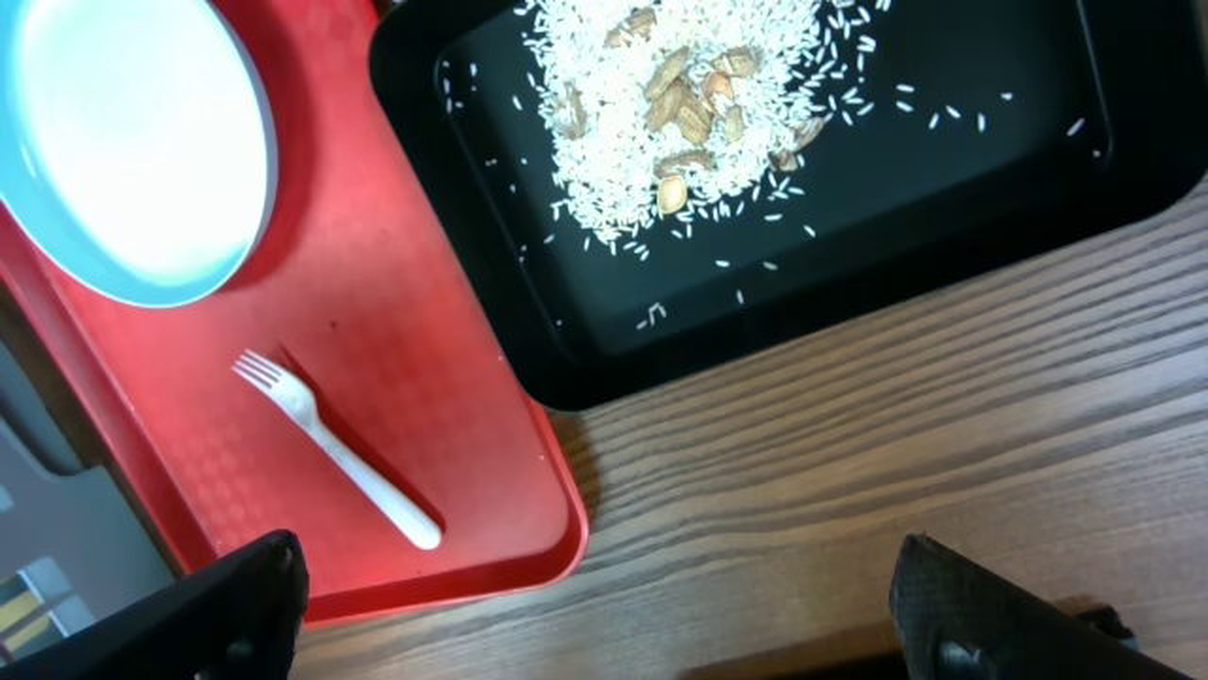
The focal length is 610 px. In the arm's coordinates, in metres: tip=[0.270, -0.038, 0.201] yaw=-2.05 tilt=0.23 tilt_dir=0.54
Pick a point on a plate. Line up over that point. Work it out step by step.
Plate: pixel (136, 119)
Where the gripper would land: (685, 280)
Error right in the picture: about -0.294 m
Error up in the picture: about 0.074 m
Picture right, in the arm's axes = (cos(yaw), sin(yaw)) = (cos(-2.05), sin(-2.05)) = (-0.461, -0.887)
Picture up, in the arm's axes = (-sin(yaw), cos(yaw)) = (0.887, -0.461)
Move = error right * picture right + error up * picture up = -0.294 * (-0.461, -0.887) + 0.074 * (0.887, -0.461) = (0.201, 0.227) m
New position = tip + move = (0.270, -0.038) + (0.201, 0.227) = (0.471, 0.189) m
Distance to move = sqrt(0.201^2 + 0.227^2) = 0.303 m
Lined up to begin with (within 0.02 m)? 0.303 >= 0.02, so no
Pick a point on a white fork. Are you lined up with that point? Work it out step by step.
White fork: pixel (270, 378)
Where the gripper would land: (685, 280)
Error right in the picture: about -0.239 m
Error up in the picture: about -0.070 m
Picture right, in the arm's axes = (cos(yaw), sin(yaw)) = (cos(-2.05), sin(-2.05)) = (-0.461, -0.887)
Picture up, in the arm's axes = (-sin(yaw), cos(yaw)) = (0.887, -0.461)
Move = error right * picture right + error up * picture up = -0.239 * (-0.461, -0.887) + (-0.070) * (0.887, -0.461) = (0.048, 0.244) m
New position = tip + move = (0.270, -0.038) + (0.048, 0.244) = (0.318, 0.206) m
Distance to move = sqrt(0.048^2 + 0.244^2) = 0.249 m
Lined up (within 0.02 m)? 0.249 >= 0.02, so no
